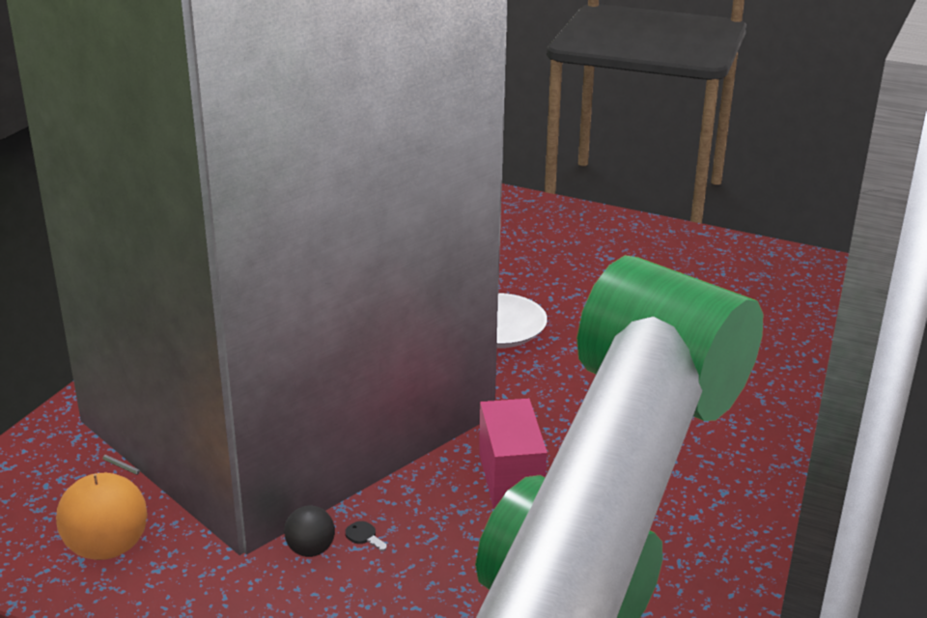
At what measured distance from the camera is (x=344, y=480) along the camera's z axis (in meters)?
1.147

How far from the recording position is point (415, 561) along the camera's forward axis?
108.6 centimetres

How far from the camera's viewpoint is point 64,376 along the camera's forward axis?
8.479ft

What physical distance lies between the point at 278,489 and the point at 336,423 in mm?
77

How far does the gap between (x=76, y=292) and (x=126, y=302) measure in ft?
0.320

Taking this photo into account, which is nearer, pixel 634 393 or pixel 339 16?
pixel 634 393

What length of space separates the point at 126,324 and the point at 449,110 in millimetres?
341

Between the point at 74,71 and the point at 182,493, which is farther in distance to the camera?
the point at 182,493

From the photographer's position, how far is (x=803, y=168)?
354.9 centimetres

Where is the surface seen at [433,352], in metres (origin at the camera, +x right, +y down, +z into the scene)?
(-0.029, 0.041, 1.168)

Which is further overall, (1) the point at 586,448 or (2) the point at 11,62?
(2) the point at 11,62

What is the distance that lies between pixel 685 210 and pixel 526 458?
7.478ft

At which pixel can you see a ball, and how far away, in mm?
[309,531], 1064 mm

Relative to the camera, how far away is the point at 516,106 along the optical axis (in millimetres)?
3941

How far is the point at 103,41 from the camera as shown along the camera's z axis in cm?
94.3

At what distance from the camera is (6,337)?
8.900ft

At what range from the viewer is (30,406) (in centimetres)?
249.0

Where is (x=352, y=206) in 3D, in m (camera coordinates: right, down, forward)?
(-0.091, -0.085, 1.023)
